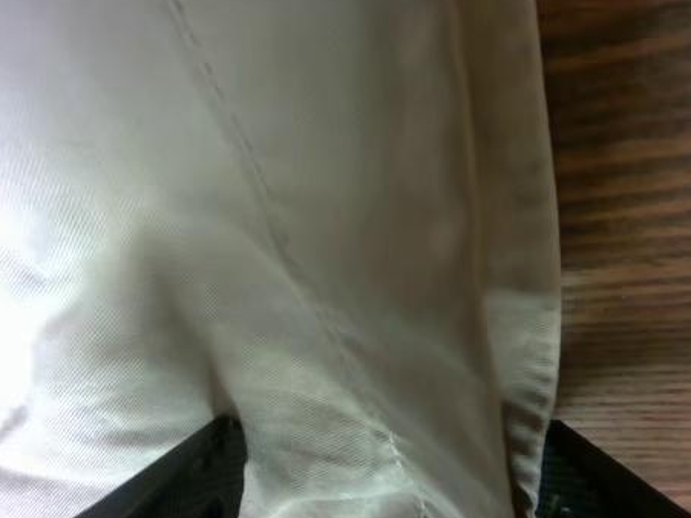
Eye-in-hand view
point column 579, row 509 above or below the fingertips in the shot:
Below
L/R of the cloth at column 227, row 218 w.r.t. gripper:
Left
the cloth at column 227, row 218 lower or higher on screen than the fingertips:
Higher
